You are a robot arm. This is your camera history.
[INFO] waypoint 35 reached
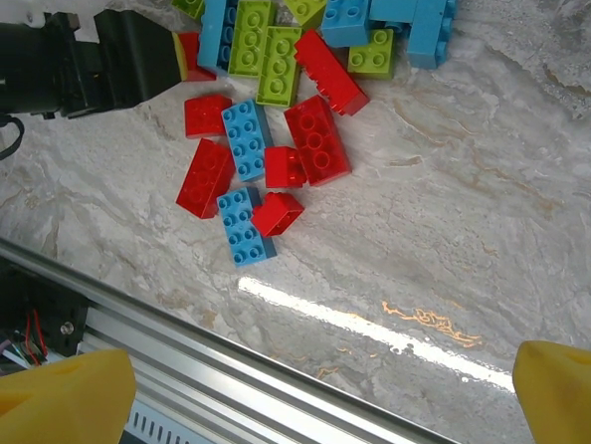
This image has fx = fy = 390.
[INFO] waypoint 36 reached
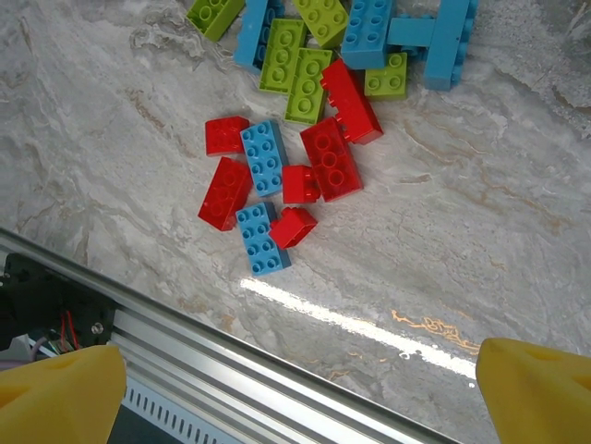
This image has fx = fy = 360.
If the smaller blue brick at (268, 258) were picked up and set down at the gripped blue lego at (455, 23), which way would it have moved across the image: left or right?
right
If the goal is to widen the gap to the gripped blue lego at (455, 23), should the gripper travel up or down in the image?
down
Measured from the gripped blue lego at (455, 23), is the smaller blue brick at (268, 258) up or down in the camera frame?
down
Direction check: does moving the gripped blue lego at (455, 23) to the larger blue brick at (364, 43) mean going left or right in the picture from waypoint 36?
left
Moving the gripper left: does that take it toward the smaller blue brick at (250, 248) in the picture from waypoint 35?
yes
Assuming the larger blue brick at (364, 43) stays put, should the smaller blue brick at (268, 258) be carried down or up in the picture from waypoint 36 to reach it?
up
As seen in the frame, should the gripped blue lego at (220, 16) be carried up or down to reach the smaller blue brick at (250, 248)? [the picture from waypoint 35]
down
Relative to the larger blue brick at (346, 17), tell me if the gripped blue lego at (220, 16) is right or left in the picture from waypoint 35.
left
